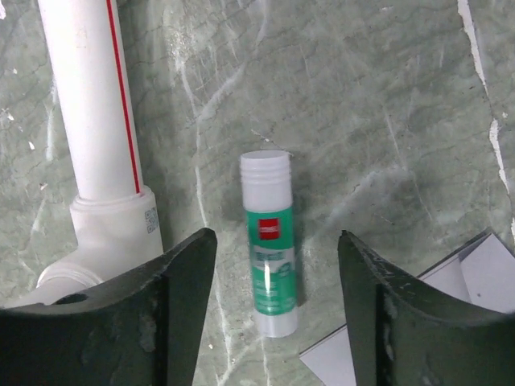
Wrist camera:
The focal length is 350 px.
On which side, left or right, of the fingers is the white pipe at column 80, row 20?
left
How far must I push the gripper forward so the fingertips line up with the white pipe at column 80, row 20? Report lengths in centimeters. Number only.
4.3
